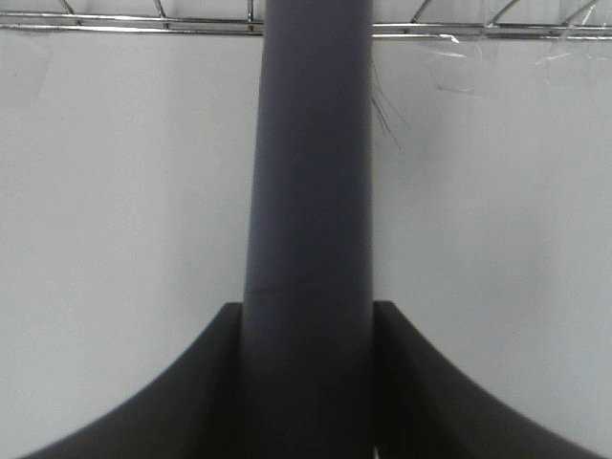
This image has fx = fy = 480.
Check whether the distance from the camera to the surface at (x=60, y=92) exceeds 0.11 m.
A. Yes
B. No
A.
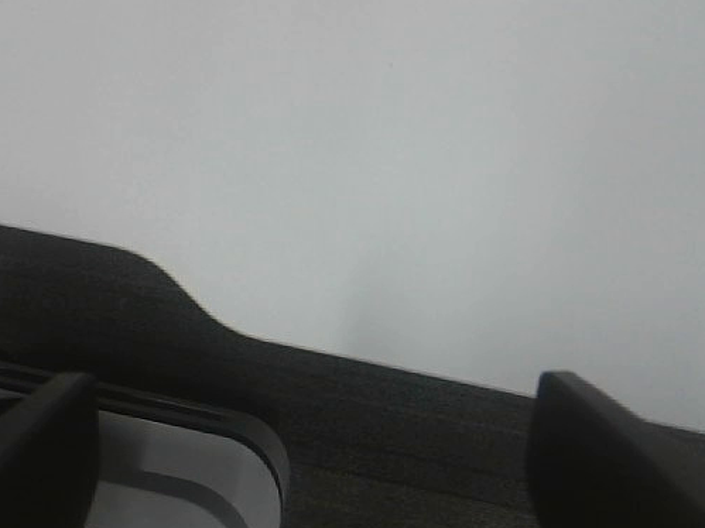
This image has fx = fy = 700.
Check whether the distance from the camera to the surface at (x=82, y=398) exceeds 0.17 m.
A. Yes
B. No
B.
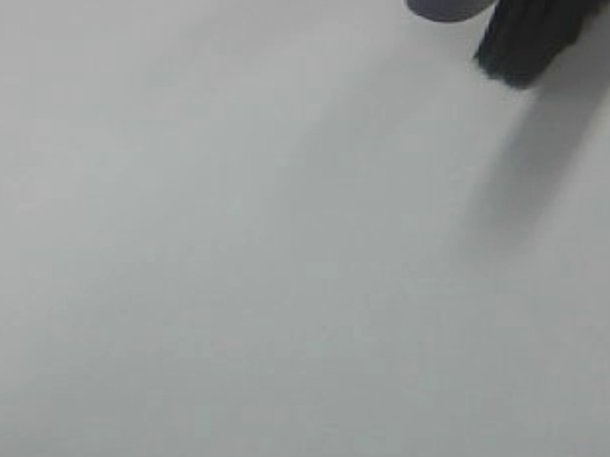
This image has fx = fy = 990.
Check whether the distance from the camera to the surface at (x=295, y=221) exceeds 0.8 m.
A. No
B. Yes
A.
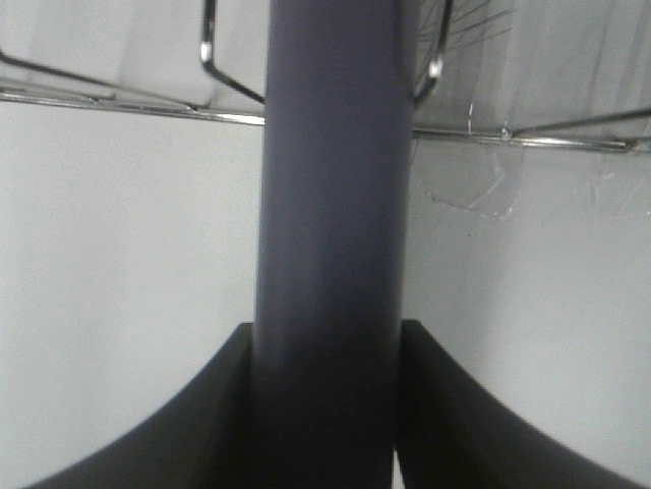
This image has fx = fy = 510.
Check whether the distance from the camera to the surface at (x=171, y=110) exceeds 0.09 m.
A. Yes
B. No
A.
